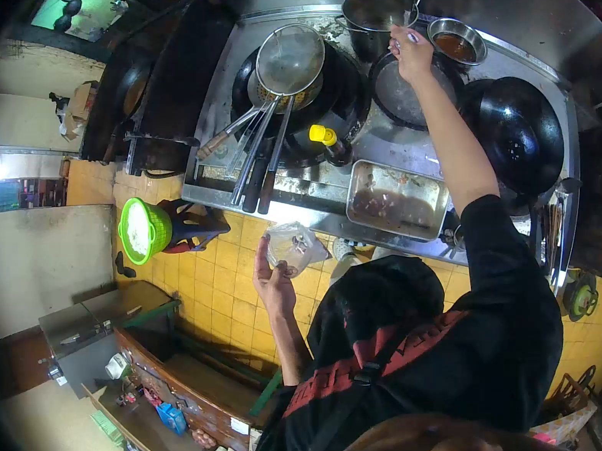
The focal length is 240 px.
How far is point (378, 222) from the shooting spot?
647mm

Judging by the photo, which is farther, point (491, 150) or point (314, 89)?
point (314, 89)

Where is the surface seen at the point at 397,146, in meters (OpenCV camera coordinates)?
(0.286, -0.237, 0.638)

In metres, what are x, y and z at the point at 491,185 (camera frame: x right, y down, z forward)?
(0.282, -0.061, 0.265)

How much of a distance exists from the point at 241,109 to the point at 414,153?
54.5cm

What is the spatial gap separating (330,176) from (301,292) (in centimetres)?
98.0

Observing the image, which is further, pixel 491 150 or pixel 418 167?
pixel 418 167

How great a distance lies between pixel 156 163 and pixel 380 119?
2.464 ft

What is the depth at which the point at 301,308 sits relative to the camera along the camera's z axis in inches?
59.25

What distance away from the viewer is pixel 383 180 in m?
0.649

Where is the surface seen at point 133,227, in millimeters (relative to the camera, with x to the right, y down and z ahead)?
(-973, 9, 1122)

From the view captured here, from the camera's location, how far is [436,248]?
0.585m

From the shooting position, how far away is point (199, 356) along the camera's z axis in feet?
5.564

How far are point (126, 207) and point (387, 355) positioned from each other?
4.574 ft

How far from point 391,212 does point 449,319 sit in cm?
47.3

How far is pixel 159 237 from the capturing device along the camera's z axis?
108.0 centimetres

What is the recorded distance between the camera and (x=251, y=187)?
2.022 ft

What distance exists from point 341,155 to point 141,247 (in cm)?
123.0

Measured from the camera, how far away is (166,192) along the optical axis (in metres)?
1.742

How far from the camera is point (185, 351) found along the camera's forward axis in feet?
5.576
